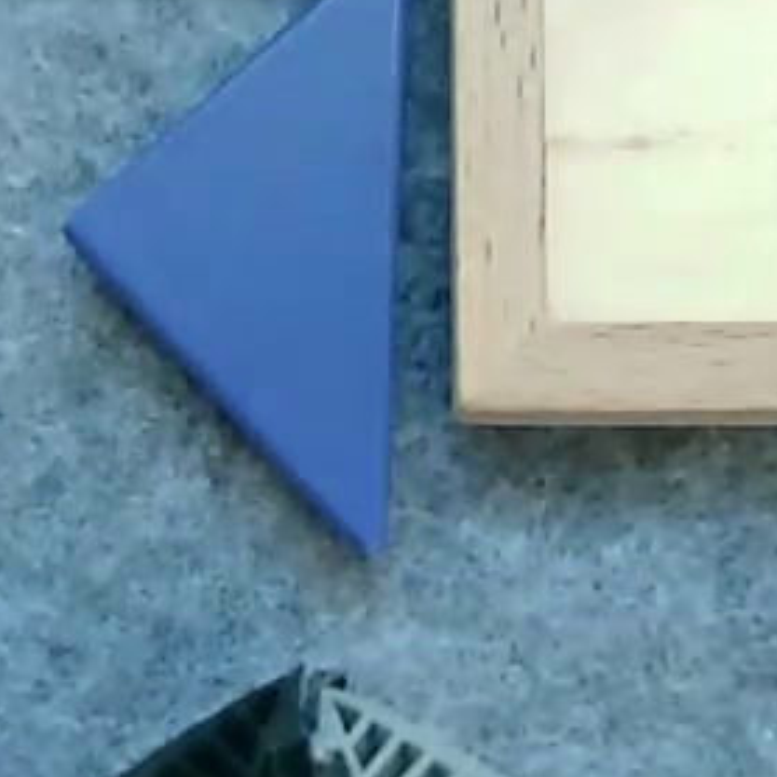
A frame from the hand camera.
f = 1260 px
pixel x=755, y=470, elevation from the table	0 inches
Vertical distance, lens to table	5 inches
